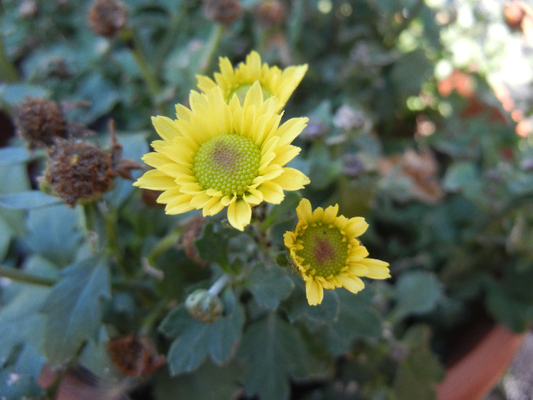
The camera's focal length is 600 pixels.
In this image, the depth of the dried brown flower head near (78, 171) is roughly 15 centimetres.
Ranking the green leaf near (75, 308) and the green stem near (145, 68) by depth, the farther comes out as the green stem.
